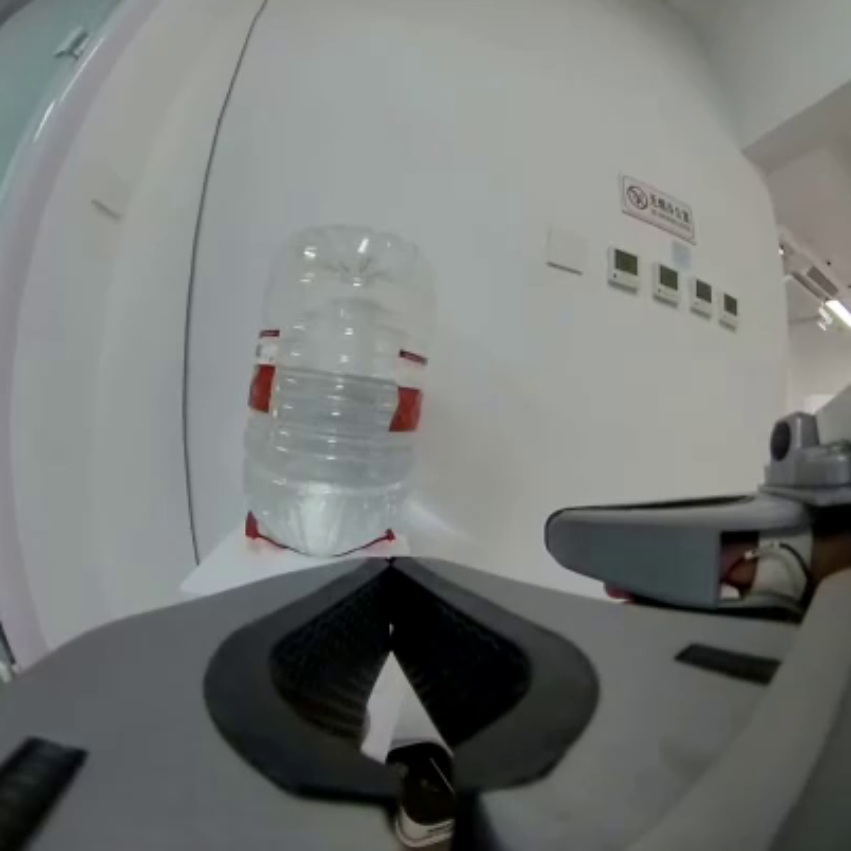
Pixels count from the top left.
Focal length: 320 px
Query: Tell me the width of the bottle near (333, 403) in the real world.
Result: It's about 21.8 centimetres across.
Query: What's the depth of the bottle near (333, 403) in this frame?
Result: 36.6 centimetres from the camera.
